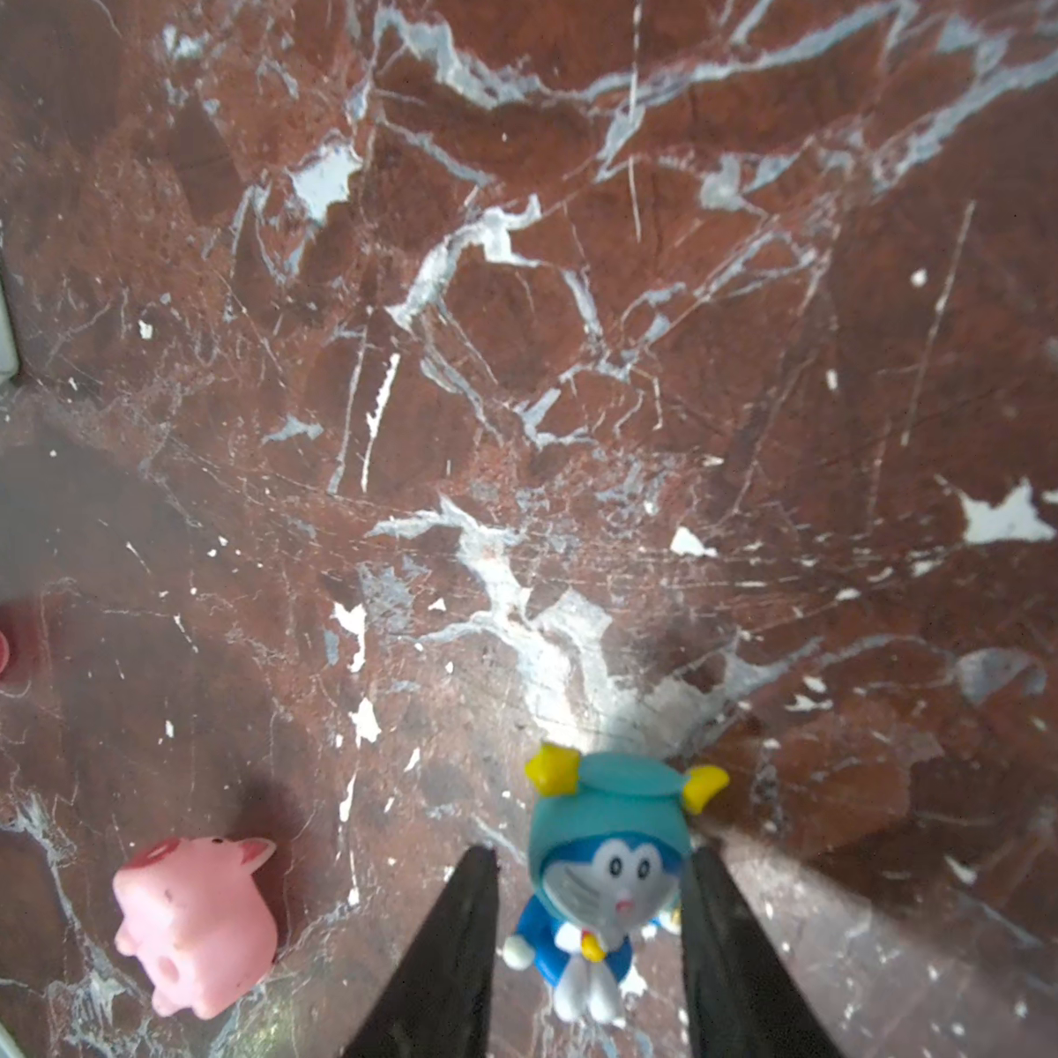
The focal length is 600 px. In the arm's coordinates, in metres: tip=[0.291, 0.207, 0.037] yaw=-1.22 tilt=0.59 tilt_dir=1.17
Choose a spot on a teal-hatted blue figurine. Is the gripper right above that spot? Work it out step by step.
Teal-hatted blue figurine: pixel (608, 880)
Going straight down, the gripper lands at: (578, 869)
Error right in the picture ≈ 0.005 m
Error up in the picture ≈ -0.001 m
Picture right, in the arm's axes = (cos(yaw), sin(yaw)) = (cos(-1.22), sin(-1.22)) = (0.344, -0.939)
Picture up, in the arm's axes = (-sin(yaw), cos(yaw)) = (0.939, 0.344)
Move = error right × picture right + error up × picture up = 0.005 × (0.344, -0.939) + (-0.001) × (0.939, 0.344) = (0.001, -0.005) m
Target = tip + move = (0.291, 0.207) + (0.001, -0.005) = (0.292, 0.202) m
Distance to move = √(0.001² + (-0.005)²) = 0.005 m
Lined up (within 0.02 m)? 0.005 < 0.02, so yes
